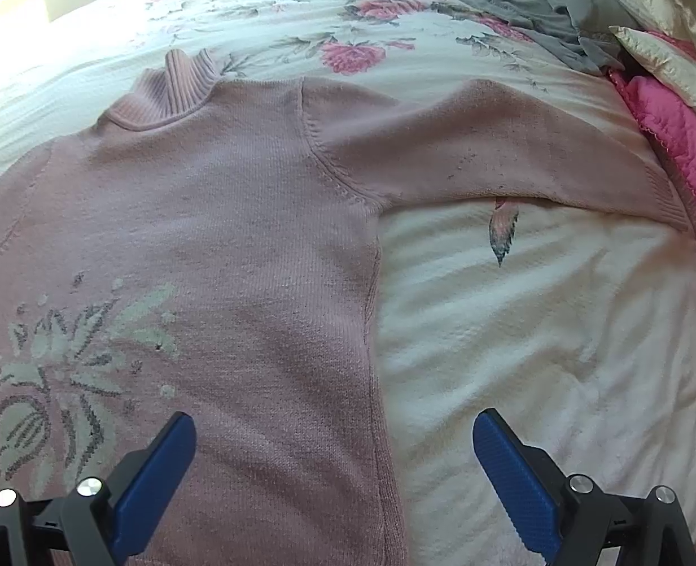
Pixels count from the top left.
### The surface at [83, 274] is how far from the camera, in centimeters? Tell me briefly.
The distance from the camera to the surface at [83, 274] is 26.0 cm.

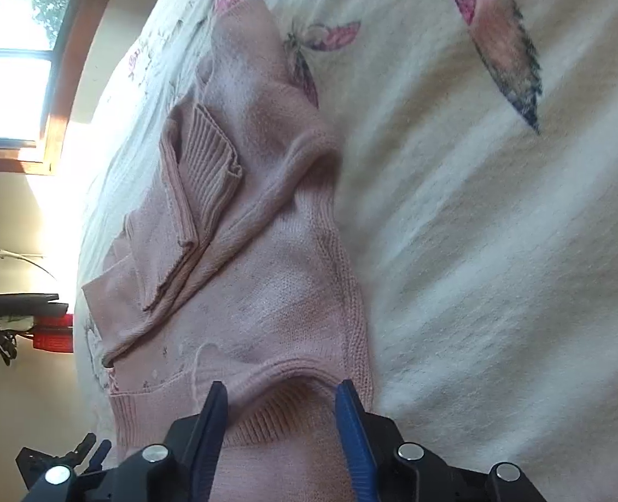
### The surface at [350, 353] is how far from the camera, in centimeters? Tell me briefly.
The distance from the camera to the surface at [350, 353] is 15.1 cm.

